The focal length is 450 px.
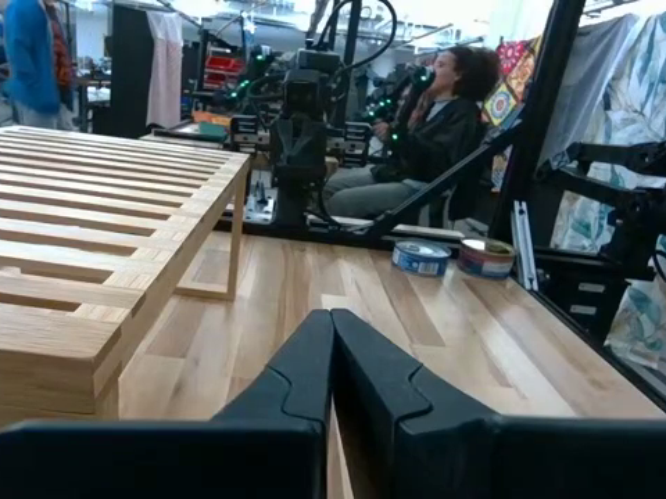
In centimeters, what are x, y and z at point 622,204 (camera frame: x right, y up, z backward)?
(48.4, 7.6, -79.5)

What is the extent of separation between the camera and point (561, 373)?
19.02 inches

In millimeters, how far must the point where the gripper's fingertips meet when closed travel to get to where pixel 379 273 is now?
572

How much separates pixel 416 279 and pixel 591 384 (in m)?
0.266

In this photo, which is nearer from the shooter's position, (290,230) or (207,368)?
(207,368)

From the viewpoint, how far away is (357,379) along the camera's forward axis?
0.076m

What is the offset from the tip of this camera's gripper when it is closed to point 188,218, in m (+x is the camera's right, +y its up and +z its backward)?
(-0.082, 0.038, -0.137)

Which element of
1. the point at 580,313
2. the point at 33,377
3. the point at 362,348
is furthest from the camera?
the point at 580,313

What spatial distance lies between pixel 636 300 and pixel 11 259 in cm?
316.7

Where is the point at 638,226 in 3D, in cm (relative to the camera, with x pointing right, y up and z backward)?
(52.0, 3.9, -81.1)

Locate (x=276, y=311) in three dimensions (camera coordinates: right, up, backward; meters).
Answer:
(-0.066, -0.071, -0.516)

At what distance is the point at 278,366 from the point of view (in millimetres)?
73

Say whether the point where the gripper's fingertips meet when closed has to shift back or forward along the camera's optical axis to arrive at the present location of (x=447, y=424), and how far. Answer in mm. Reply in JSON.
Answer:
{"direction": "back", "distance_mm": 53}

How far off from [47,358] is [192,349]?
315mm

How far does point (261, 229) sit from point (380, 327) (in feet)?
1.074

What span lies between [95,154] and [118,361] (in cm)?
29.9

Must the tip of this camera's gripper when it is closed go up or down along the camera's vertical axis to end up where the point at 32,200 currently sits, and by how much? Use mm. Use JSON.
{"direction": "up", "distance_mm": 49}

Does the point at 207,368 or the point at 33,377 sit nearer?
the point at 33,377

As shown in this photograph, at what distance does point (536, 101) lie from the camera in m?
0.719

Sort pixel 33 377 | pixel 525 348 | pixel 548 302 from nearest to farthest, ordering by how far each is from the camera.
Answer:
pixel 33 377 → pixel 525 348 → pixel 548 302

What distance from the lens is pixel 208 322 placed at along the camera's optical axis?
18.38 inches

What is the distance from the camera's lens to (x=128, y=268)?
6.90 inches

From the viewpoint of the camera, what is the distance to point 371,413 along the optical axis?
0.230ft

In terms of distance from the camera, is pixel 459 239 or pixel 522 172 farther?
pixel 459 239

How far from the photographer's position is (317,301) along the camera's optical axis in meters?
0.557

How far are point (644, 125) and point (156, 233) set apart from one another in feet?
10.454

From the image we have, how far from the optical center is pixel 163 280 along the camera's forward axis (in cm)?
17.9
